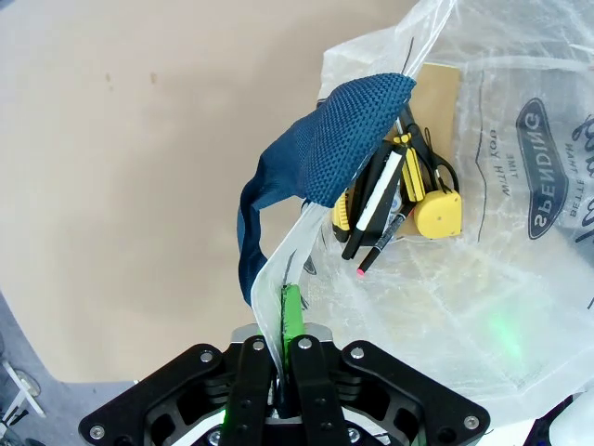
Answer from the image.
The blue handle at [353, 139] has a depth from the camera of 11.3 cm.
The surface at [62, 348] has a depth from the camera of 33.4 cm.
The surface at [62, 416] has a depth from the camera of 132.8 cm.
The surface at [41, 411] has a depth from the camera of 131.1 cm.
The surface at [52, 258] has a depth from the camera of 29.7 cm.
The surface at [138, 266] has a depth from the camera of 31.2 cm.
